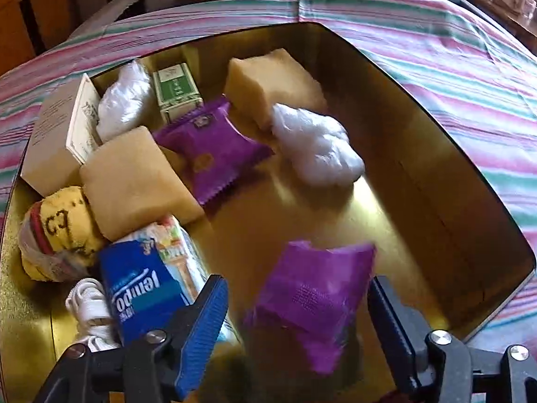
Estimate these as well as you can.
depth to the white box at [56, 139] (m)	0.138
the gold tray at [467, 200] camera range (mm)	149
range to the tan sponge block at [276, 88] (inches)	7.7
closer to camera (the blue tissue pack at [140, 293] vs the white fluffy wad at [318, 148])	blue tissue pack
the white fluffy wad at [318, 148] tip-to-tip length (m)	0.059
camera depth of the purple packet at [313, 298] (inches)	4.7
